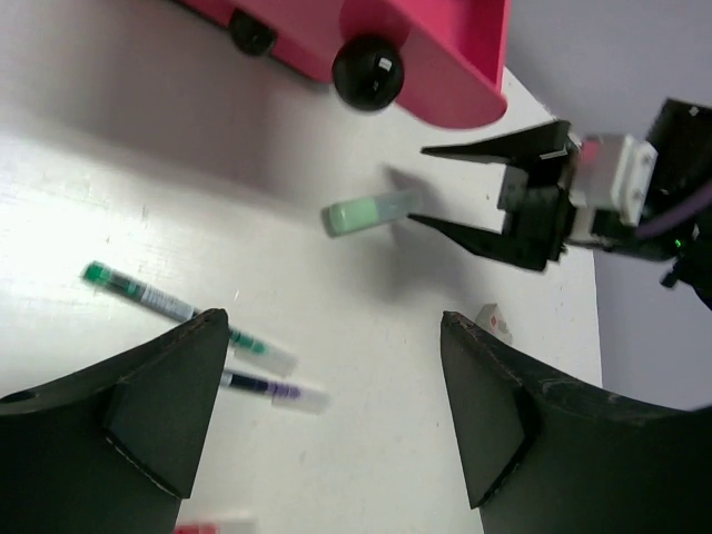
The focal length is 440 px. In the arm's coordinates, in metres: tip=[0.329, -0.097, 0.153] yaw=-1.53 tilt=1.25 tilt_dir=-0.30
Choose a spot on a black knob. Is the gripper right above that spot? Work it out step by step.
Black knob: at (367, 71)
Going straight down, the gripper lands at: (161, 339)
Error right in the image ≈ 0.008 m
Error up in the image ≈ 0.098 m
Image right, in the arm's axes = (cos(yaw), sin(yaw)) = (cos(-1.53), sin(-1.53)) = (0.041, -0.999)
Image up, in the arm's axes = (-sin(yaw), cos(yaw)) = (0.999, 0.041)
Move = error right × image right + error up × image up = 0.008 × (0.041, -0.999) + 0.098 × (0.999, 0.041) = (0.098, -0.004) m
Goal = tip + move = (0.329, -0.097) + (0.098, -0.004) = (0.427, -0.101) m
Length of the move = √(0.098² + (-0.004)²) = 0.098 m
Lined up (within 0.02 m)? 0.098 ≥ 0.02, so no
